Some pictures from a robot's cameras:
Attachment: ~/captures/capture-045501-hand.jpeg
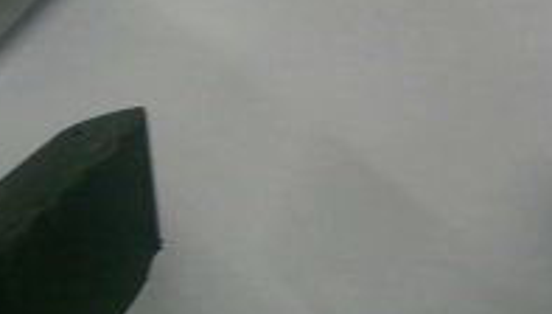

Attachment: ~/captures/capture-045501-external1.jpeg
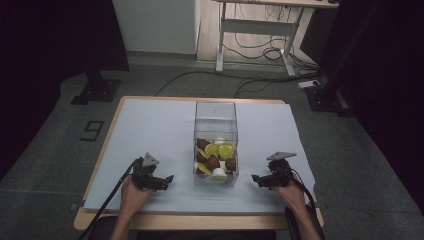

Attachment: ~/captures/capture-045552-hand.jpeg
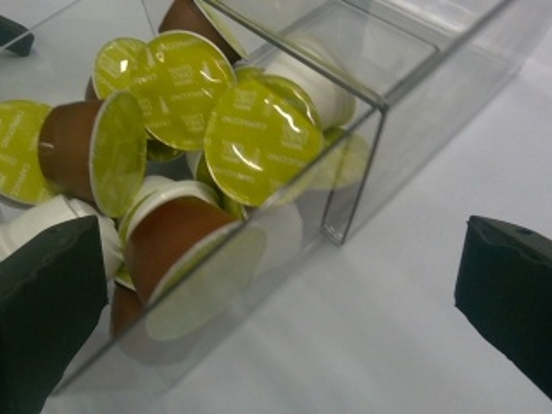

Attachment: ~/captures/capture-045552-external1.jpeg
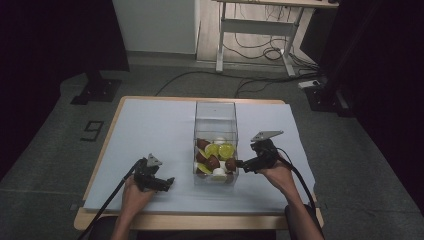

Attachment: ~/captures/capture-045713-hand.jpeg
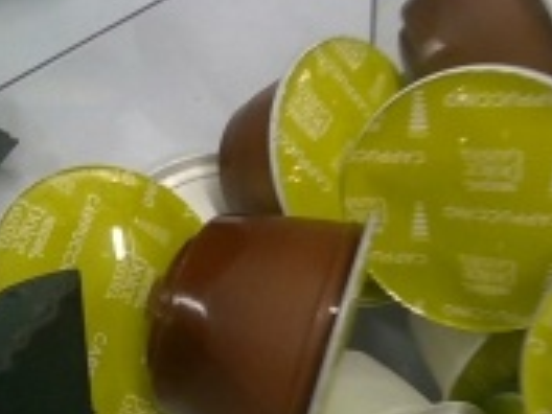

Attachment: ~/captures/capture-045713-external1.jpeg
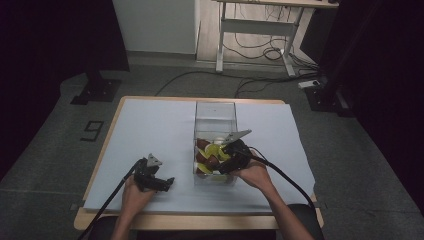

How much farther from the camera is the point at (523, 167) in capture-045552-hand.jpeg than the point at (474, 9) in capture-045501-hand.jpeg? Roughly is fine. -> 11 cm
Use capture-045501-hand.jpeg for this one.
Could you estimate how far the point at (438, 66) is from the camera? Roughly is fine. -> 13 cm
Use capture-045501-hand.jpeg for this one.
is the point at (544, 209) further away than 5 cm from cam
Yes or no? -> yes
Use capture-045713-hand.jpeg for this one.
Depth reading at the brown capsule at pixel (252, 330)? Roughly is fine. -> 10 cm
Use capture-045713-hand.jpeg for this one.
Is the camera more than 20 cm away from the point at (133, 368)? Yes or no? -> no
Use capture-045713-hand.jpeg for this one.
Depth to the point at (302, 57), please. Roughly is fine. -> 14 cm
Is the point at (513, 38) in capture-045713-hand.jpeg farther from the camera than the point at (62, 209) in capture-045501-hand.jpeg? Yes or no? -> yes
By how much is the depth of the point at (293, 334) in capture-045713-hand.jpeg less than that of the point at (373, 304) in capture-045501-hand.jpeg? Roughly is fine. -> 2 cm
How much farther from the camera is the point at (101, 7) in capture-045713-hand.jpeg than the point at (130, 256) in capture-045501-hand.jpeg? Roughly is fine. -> 19 cm
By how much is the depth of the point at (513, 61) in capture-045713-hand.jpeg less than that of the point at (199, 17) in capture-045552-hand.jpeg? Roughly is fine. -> 4 cm
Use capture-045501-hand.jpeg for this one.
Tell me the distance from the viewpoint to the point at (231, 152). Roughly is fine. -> 13 cm
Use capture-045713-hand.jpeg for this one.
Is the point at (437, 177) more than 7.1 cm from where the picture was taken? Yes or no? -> yes
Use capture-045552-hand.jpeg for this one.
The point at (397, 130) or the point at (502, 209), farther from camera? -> the point at (502, 209)
